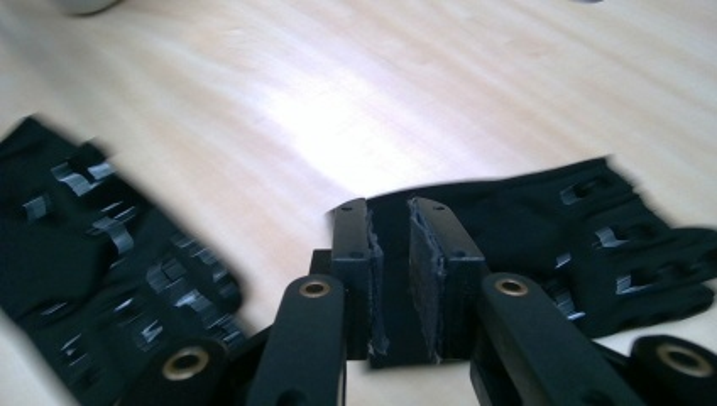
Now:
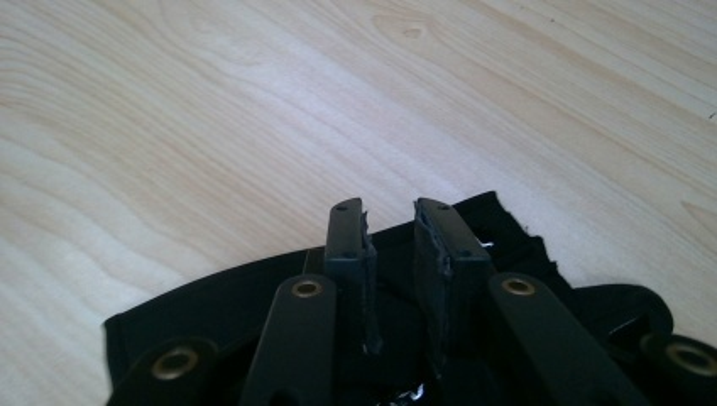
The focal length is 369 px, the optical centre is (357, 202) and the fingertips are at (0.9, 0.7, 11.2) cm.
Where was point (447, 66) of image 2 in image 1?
[563, 79]
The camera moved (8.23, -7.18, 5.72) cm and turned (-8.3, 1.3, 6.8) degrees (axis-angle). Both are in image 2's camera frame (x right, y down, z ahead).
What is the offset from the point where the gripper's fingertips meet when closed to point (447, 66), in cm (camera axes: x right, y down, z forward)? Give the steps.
Match in image 1: (563, 79)
Lens distortion: small
Without the rotation = (563, 79) rotated by (8.3, -1.3, -6.8) degrees = (545, -7)
Parallax in x = 545 - 447 = 98 px
Pixels from centre = 545 - 357 = 188 px
Depth = (focal length * move right - pixels from centre * move ahead) / parallax = (369 * 8.23 - 188 * 5.72) / 98 = (3036.87 - 1075.36) / 98 = 1961.51 / 98 = 20.0 cm
Right of the camera = (x - centre x) * depth / focal length = (447 - 357) * 20.0 / 369 = 4.9 cm
Down from the camera = (y - centre y) * depth / focal length = (66 - 202) * 20.0 / 369 = -7.4 cm
Offset = (right, down, depth) - fingertips = (4.9, -7.4, 20.0) - (0.9, 0.7, 11.2) = (4.0, -8.1, 8.8) cm
Would closing now pinch that exact spot? no
